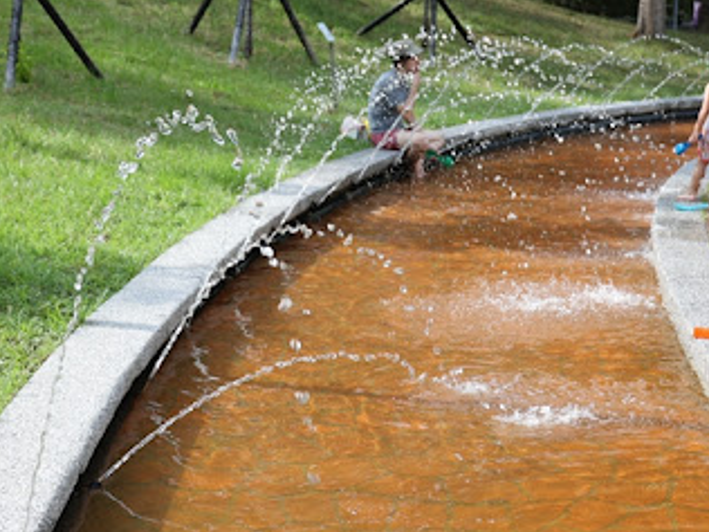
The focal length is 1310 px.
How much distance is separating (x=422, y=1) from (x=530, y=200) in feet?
46.1

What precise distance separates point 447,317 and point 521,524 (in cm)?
255

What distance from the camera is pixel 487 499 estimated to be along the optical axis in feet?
15.0

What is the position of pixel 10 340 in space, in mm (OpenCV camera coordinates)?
(-1456, 314, 5663)

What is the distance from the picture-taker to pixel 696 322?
628cm

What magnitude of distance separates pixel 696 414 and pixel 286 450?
1.76 m

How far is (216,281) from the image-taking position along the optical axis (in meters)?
7.21

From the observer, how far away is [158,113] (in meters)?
12.1

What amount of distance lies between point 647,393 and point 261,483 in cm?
190

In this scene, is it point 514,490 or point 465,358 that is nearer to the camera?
point 514,490

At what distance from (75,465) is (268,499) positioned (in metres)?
0.67

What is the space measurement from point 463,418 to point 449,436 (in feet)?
0.71

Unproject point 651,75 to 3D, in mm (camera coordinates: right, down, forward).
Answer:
(5080, -3262, 22061)

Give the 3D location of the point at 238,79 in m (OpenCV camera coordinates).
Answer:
(-1.29, -2.09, 14.82)

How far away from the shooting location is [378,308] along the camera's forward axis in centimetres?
704

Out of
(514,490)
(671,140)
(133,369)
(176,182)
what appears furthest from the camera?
(671,140)

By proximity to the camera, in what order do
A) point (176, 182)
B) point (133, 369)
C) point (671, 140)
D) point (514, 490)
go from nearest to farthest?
point (514, 490) < point (133, 369) < point (176, 182) < point (671, 140)

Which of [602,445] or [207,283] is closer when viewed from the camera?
[602,445]

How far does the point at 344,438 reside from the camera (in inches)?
202

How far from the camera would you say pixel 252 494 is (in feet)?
15.2

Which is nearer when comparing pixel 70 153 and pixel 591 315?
pixel 591 315

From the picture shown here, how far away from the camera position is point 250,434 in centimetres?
523

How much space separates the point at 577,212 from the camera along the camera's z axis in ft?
33.8
